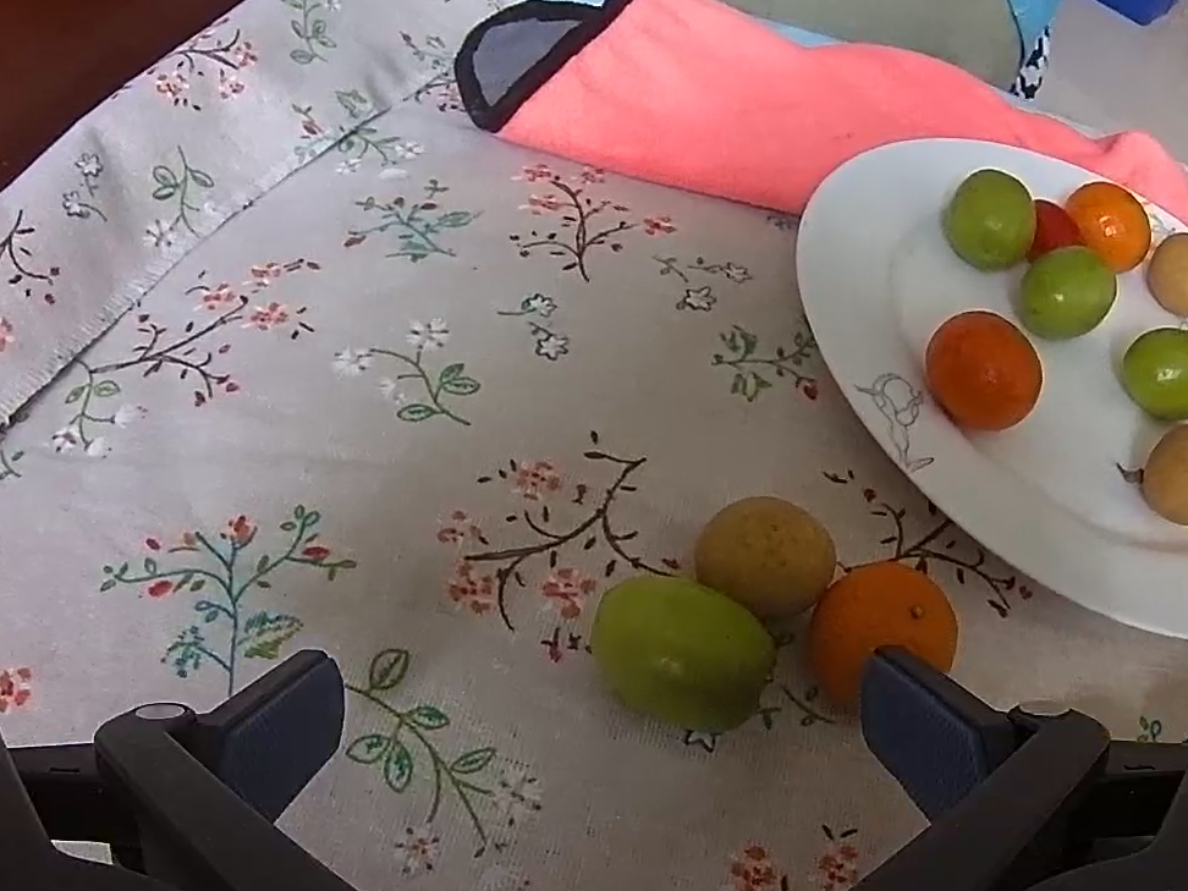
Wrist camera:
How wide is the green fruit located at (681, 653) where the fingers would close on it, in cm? I'd put it at 3.5 cm.
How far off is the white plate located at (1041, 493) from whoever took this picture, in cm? That's 21.6 cm.
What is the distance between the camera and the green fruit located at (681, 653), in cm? It's about 16.7 cm away.
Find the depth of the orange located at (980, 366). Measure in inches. It's 8.5 in away.
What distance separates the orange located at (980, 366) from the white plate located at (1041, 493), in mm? It comes to 37 mm.
